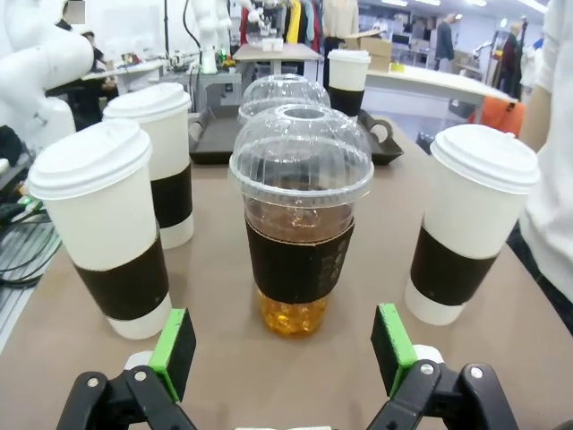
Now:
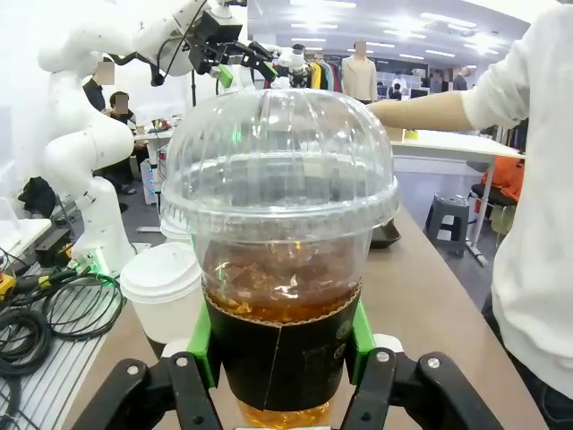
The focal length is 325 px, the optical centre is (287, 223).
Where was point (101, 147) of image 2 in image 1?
[55, 61]
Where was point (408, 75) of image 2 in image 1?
[390, 20]
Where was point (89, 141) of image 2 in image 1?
[42, 55]
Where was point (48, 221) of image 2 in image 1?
[6, 162]
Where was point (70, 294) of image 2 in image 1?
[22, 235]
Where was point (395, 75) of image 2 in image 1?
[376, 19]
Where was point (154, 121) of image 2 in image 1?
[124, 55]
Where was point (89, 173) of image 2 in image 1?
[41, 92]
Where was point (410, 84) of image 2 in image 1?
[391, 29]
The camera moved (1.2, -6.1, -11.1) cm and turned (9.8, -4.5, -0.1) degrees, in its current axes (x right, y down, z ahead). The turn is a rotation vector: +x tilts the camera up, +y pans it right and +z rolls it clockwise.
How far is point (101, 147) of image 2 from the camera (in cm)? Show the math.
In image 1: (55, 61)
Lens distortion: too large to triangulate
Depth by eye ~ 68.1 cm
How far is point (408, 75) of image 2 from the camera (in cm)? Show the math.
In image 1: (390, 20)
Lens distortion: too large to triangulate
Depth by eye ~ 546.0 cm
